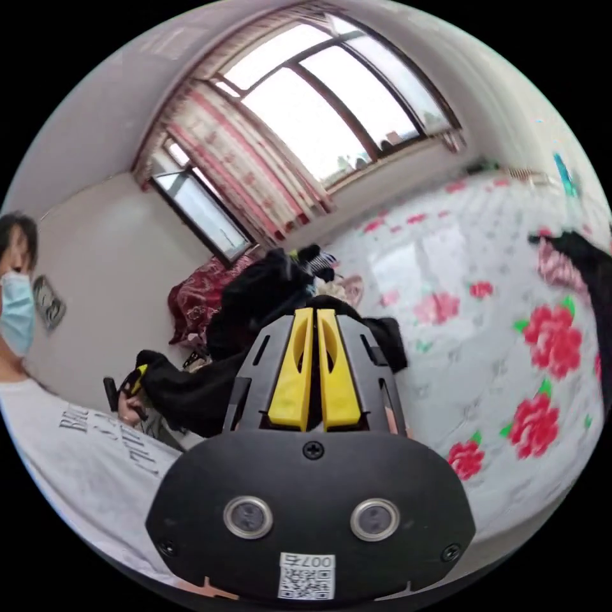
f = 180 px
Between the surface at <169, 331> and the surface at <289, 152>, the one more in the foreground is the surface at <289, 152>.
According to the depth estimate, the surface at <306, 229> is 2.1 m from the camera.
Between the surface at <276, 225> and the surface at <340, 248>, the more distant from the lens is the surface at <276, 225>.
